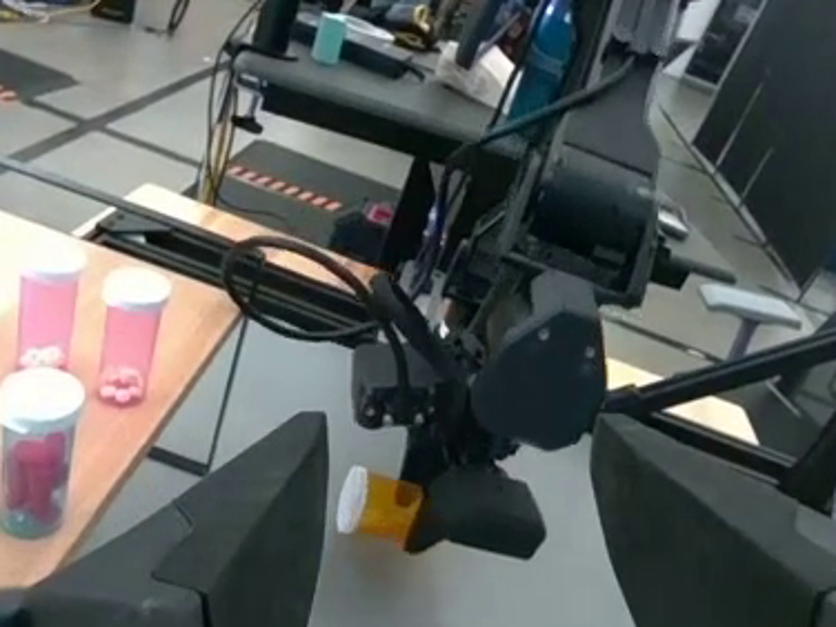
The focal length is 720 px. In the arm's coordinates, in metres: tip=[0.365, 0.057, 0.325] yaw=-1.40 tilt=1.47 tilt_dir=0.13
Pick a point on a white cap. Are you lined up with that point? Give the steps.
White cap: pixel (136, 287)
Where the gripper would land, going straight down: below the picture
Gap right in the picture ~ -0.100 m
Gap up in the picture ~ 0.198 m
Picture right, in the arm's axes = (cos(yaw), sin(yaw)) = (cos(-1.40), sin(-1.40)) = (0.170, -0.985)
Picture up, in the arm's axes = (-sin(yaw), cos(yaw)) = (0.985, 0.170)
Move = gap right * picture right + gap up * picture up = -0.100 * (0.170, -0.985) + 0.198 * (0.985, 0.170) = (0.178, 0.132) m
New position = tip + move = (0.365, 0.057) + (0.178, 0.132) = (0.543, 0.189) m
Length of the move = sqrt(0.178**2 + 0.132**2) = 0.222 m
Lined up (within 0.02 m)? 0.222 >= 0.02, so no
